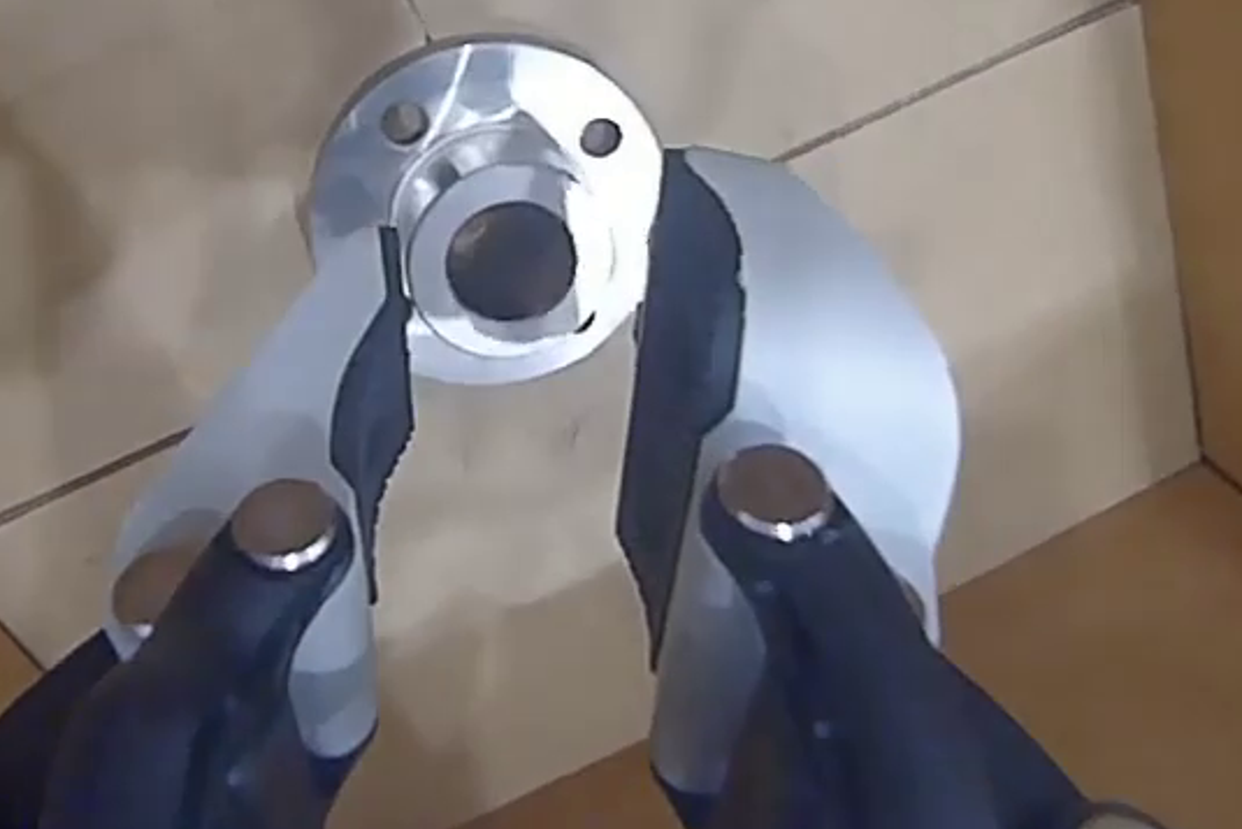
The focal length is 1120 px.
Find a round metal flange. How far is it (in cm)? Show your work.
Position in the image: (507, 161)
Edge pixels: (386, 68), (606, 338)
Size in the image = sqrt((606 - 386)**2 + (338 - 68)**2) = 348 px
True size ~ 3.8 cm
Depth = focal length * true size / size in the image = 1120 * 3.8 / 348 = 12.2 cm
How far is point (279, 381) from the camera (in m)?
0.103
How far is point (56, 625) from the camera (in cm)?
19.0
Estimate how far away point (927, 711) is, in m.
0.071
